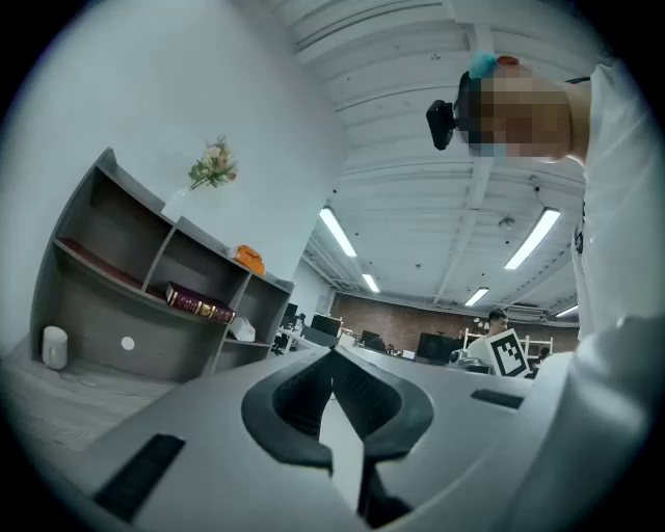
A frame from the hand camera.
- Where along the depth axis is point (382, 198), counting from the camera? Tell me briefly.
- The camera depth at point (382, 198) is 2.09 m.
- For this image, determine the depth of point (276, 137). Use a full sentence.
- The estimated depth of point (276, 137) from the camera is 0.72 m.
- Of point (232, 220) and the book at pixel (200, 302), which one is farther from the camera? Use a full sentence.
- In terms of distance to the camera, between the book at pixel (200, 302) and point (232, 220) the larger belongs to point (232, 220).
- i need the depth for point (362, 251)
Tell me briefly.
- The distance between the lens and point (362, 251) is 3.59 m.
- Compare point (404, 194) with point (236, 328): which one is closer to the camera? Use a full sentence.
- Of point (236, 328) and point (404, 194), the one nearer the lens is point (236, 328).
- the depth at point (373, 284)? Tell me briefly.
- The photo places point (373, 284) at a depth of 4.44 m.
